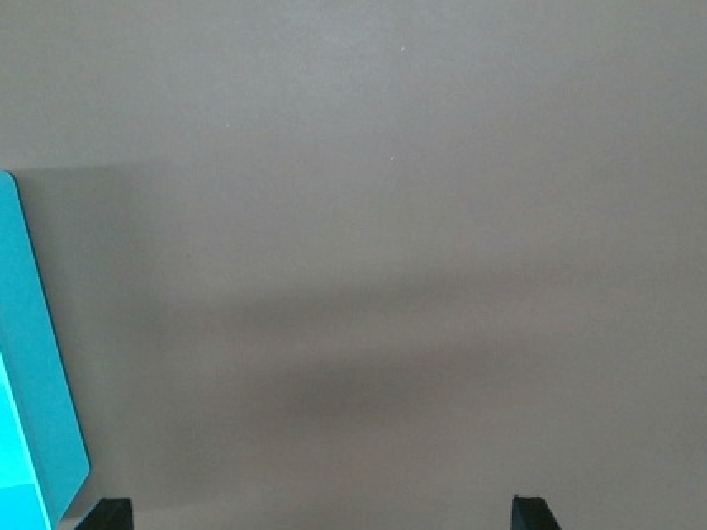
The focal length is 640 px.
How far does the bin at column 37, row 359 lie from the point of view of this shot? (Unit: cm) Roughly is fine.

56 cm or so.

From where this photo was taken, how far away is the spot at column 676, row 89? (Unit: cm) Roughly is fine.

The camera is 55 cm from the spot at column 676, row 89.

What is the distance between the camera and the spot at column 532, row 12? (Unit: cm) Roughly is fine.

About 54 cm.

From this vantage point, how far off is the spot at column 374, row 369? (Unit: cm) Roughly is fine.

About 60 cm.

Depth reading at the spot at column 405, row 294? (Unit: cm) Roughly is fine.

59 cm or so.

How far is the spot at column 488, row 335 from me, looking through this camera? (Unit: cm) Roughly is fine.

It's 59 cm away.

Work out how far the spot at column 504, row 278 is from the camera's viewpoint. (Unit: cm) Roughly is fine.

Depth: 58 cm.

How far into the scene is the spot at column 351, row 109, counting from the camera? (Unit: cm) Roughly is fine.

55 cm or so.

